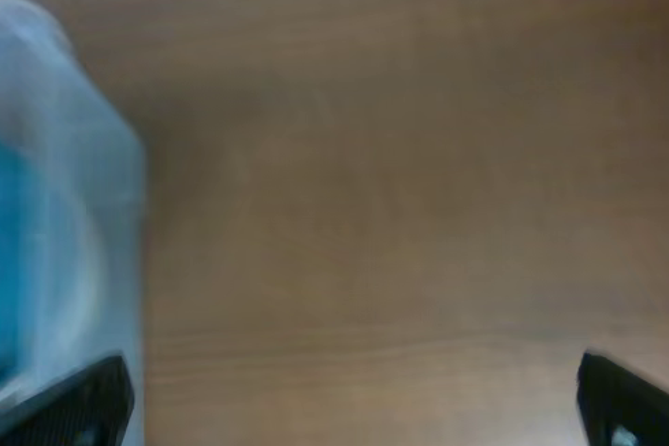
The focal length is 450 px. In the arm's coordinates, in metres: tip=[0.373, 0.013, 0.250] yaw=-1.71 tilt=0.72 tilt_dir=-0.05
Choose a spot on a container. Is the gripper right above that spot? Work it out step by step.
Container: pixel (28, 158)
Going straight down, the gripper lands at: (370, 355)
Offset right in the picture: about -0.245 m
Offset up in the picture: about 0.134 m
Picture right, in the arm's axes = (cos(yaw), sin(yaw)) = (cos(-1.71), sin(-1.71)) = (-0.139, -0.990)
Picture up, in the arm's axes = (-sin(yaw), cos(yaw)) = (0.990, -0.139)
Move = offset right * picture right + offset up * picture up = -0.245 * (-0.139, -0.990) + 0.134 * (0.990, -0.139) = (0.167, 0.224) m
Target = tip + move = (0.373, 0.013) + (0.167, 0.224) = (0.540, 0.237) m
Distance to move = sqrt(0.167^2 + 0.224^2) = 0.279 m
Lined up (within 0.02 m)? 0.279 >= 0.02, so no
